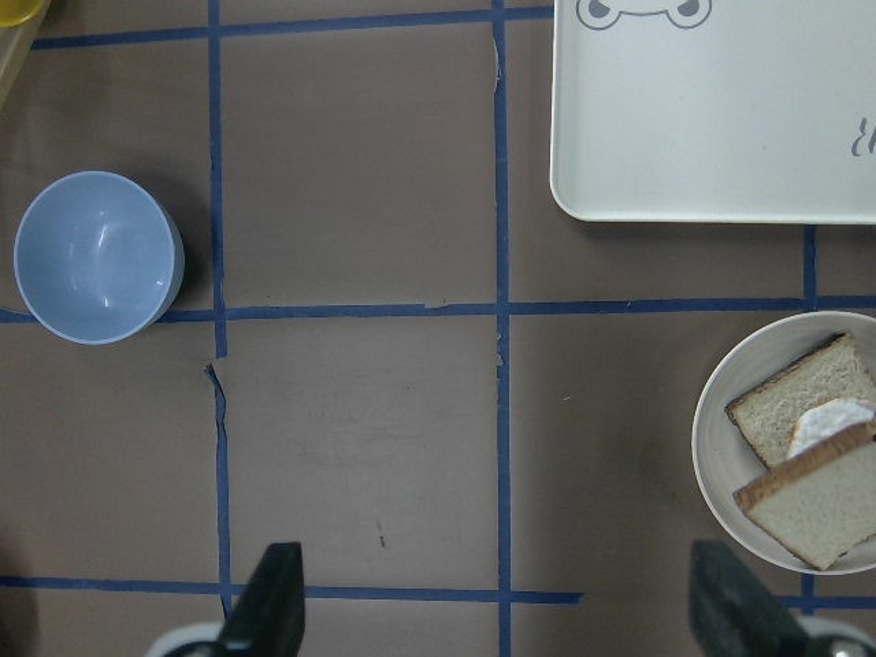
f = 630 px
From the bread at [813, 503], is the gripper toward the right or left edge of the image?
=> left
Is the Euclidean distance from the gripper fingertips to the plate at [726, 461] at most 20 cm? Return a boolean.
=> false
